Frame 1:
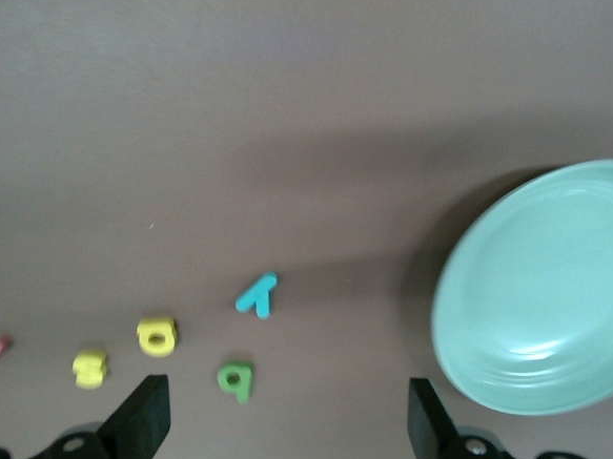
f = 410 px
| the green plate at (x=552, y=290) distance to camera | 11.6 inches |
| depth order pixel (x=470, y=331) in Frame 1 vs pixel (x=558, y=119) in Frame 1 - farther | pixel (x=470, y=331) in Frame 1 |
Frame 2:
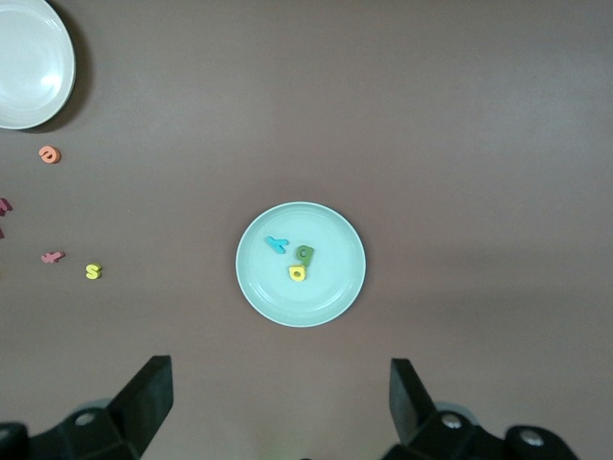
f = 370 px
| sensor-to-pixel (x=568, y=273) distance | 22.7 inches |
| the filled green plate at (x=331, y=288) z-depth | 23.2 inches |
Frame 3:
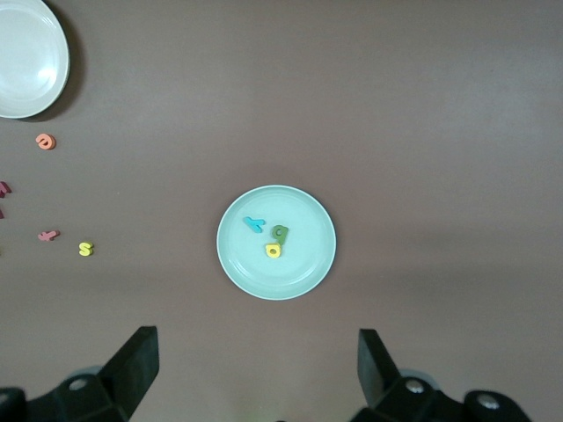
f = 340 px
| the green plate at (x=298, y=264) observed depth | 23.3 inches |
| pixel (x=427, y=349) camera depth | 24.2 inches |
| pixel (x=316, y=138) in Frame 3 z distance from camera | 21.9 inches |
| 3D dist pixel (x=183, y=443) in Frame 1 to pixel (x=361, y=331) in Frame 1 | 6.8 inches |
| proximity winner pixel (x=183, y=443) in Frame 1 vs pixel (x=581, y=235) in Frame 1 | pixel (x=581, y=235) in Frame 1 |
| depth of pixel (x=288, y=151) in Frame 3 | 22.1 inches |
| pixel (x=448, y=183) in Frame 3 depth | 22.1 inches |
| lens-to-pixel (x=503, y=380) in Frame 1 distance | 12.3 inches |
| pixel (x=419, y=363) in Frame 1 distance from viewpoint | 12.3 inches |
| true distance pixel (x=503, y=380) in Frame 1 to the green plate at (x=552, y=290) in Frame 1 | 3.2 inches |
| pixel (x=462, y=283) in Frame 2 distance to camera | 23.1 inches |
